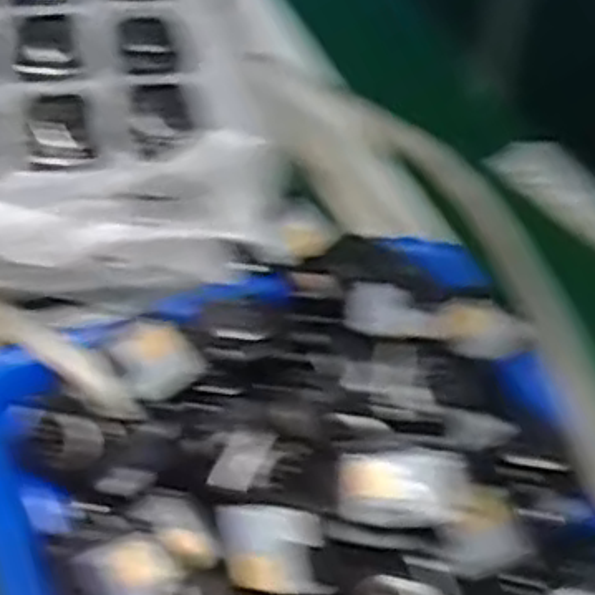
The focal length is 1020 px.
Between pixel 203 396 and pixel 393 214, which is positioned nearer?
pixel 203 396

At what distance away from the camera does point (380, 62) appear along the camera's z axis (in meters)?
1.133

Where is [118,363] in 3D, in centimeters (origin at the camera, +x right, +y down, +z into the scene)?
(-8.1, 3.0, 45.5)

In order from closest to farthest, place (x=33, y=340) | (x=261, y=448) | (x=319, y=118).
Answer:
(x=261, y=448), (x=33, y=340), (x=319, y=118)

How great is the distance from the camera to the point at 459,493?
1.264 ft

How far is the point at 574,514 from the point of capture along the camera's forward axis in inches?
16.40

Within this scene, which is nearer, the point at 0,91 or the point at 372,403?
the point at 372,403

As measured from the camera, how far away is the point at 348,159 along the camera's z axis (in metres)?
0.587

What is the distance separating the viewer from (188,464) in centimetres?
40.3

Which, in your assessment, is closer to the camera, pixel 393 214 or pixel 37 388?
pixel 37 388

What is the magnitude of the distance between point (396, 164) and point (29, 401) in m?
0.257

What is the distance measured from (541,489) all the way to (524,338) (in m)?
0.072

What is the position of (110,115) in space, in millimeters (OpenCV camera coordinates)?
(-90, -87, 482)

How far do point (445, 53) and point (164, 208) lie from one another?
0.775 m

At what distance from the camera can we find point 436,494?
0.380 metres

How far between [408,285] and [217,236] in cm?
8.9

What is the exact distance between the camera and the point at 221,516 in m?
0.396

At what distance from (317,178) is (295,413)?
209mm

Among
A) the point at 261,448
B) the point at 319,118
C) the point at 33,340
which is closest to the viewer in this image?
the point at 261,448

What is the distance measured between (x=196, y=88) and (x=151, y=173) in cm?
5.7

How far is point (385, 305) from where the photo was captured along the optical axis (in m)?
0.454

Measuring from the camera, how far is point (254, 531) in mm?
392

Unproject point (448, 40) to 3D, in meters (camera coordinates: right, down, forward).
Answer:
(0.164, -0.282, 1.146)
